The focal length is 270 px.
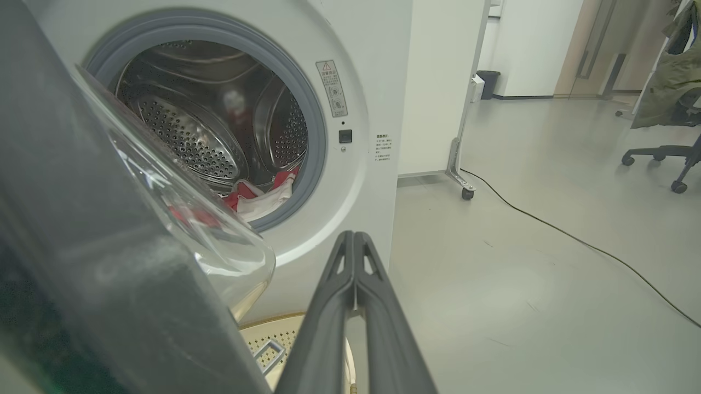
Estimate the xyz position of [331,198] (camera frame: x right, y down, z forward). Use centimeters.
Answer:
(-3.3, -1.8, 45.9)

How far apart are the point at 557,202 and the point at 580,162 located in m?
0.61

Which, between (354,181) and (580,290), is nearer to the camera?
(354,181)

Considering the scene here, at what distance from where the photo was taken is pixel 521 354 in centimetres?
58.1

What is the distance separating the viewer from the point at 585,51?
8.904ft

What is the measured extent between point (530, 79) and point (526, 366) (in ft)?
10.72

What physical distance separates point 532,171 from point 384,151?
1.30 metres

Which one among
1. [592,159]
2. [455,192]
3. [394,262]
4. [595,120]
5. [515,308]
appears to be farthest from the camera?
[595,120]

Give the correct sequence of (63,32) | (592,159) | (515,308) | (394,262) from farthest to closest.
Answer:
(592,159) > (394,262) > (515,308) > (63,32)

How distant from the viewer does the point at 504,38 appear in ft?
8.72

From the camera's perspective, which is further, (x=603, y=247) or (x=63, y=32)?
(x=603, y=247)

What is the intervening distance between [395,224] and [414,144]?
365 millimetres

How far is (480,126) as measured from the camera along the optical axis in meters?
2.07

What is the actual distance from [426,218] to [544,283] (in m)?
0.42

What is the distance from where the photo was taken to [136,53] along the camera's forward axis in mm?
297

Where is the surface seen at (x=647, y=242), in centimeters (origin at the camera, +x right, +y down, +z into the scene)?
(103.9, 11.8, 88.9)

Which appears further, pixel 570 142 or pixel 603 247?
pixel 570 142

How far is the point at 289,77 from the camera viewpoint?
0.35 m

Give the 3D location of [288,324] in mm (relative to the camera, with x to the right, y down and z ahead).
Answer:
(-120, 226, 522)

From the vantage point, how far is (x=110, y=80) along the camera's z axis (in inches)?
11.76

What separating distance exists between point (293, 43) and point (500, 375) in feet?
2.32

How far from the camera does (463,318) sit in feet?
2.17

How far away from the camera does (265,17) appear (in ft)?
1.01
